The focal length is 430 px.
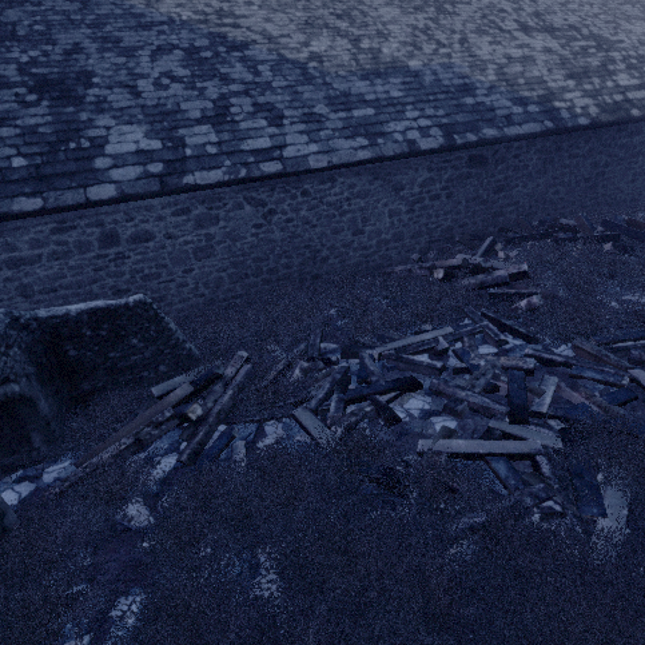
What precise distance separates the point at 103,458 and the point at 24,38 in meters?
8.91

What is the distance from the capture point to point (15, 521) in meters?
4.70

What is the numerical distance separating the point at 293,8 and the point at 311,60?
1929mm

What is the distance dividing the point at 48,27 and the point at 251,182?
5514mm

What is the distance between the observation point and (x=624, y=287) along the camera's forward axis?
25.6 feet

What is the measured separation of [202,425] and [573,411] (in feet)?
15.5

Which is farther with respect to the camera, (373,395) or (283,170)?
(283,170)

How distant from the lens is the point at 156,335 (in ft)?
21.8

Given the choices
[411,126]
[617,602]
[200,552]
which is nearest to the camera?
[617,602]

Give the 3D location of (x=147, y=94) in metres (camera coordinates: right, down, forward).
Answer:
(-3.53, -4.68, 8.93)

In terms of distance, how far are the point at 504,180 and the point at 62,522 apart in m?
11.1

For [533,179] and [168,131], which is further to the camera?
[533,179]

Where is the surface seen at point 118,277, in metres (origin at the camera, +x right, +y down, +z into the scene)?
(-3.88, -0.89, 8.58)

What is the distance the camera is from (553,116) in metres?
10.5

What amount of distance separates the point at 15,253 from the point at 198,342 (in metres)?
3.45

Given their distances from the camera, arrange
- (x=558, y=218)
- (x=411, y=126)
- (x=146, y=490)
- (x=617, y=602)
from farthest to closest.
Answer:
(x=558, y=218), (x=411, y=126), (x=146, y=490), (x=617, y=602)

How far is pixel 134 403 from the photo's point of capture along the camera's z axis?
640 centimetres

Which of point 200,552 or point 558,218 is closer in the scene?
point 200,552

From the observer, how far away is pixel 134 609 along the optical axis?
12.9 feet

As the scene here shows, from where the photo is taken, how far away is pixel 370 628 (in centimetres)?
318

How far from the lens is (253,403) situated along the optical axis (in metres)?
6.04

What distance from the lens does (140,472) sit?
5.36 metres

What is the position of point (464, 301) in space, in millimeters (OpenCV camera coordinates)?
(2735, -420, 7973)
